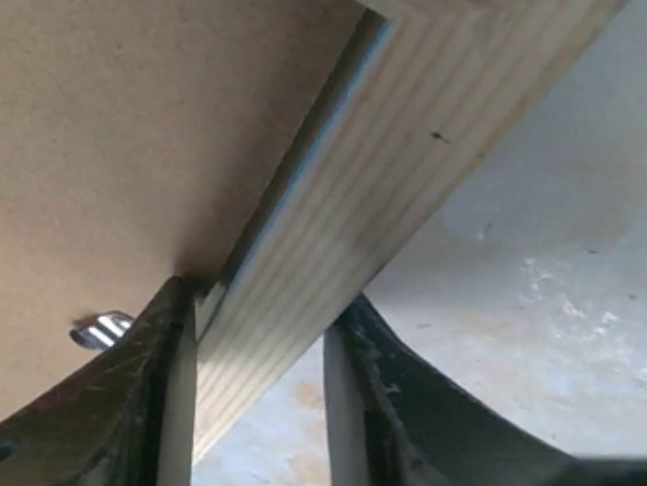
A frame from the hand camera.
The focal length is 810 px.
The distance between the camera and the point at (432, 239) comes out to 0.129 meters.
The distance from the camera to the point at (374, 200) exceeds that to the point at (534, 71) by 0.024 meters.
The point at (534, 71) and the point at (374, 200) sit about 0.030 meters from each other.
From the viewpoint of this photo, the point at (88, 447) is 0.073 meters away.
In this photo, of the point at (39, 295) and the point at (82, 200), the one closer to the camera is the point at (82, 200).
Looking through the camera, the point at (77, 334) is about 0.206 meters away.
